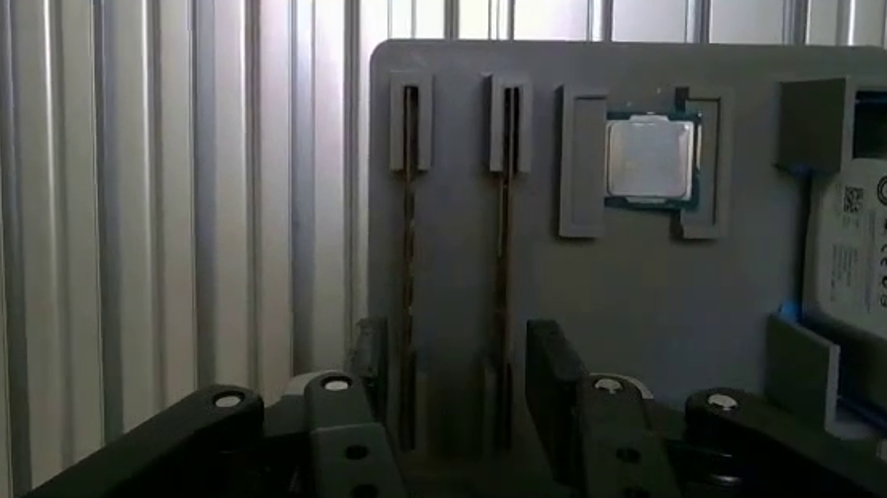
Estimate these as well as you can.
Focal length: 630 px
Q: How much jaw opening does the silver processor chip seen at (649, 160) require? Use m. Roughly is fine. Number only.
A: 0.03
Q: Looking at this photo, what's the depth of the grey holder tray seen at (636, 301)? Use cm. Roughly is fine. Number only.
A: 25
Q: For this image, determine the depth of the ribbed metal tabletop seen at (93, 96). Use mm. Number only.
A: 255
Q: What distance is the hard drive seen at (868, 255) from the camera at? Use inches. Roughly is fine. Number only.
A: 8
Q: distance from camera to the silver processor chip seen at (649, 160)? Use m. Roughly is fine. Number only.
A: 0.24
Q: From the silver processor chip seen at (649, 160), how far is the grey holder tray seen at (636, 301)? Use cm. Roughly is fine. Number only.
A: 6
